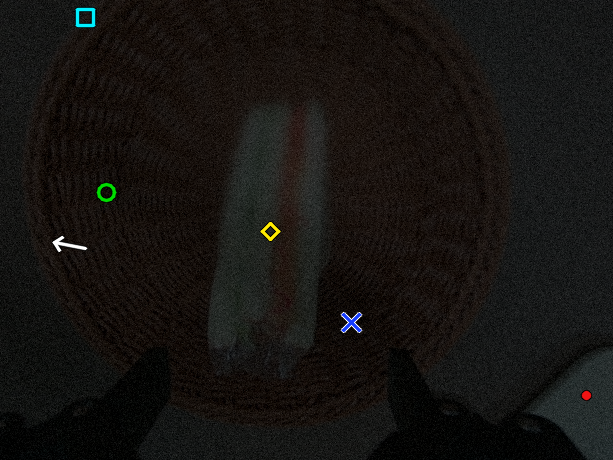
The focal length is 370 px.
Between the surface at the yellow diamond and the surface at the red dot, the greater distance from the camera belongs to the surface at the red dot.
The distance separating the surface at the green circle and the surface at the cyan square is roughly 10.9 centimeters.
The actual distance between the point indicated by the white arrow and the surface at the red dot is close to 41.2 centimeters.
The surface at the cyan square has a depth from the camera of 20.5 centimeters.
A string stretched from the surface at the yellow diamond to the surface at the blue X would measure 13.3 centimeters.
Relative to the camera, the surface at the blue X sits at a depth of 28.0 centimeters.
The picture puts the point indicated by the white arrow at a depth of 23.4 centimeters.
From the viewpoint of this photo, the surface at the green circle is 26.3 centimeters away.
